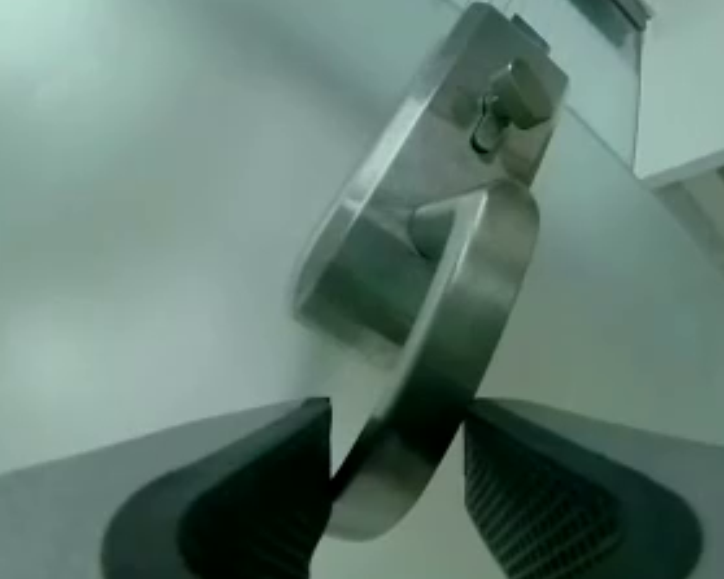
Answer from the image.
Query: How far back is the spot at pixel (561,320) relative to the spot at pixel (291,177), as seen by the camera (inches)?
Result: 3.4 inches
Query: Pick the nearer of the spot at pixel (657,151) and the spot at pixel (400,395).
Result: the spot at pixel (400,395)
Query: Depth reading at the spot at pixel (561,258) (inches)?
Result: 13.9 inches
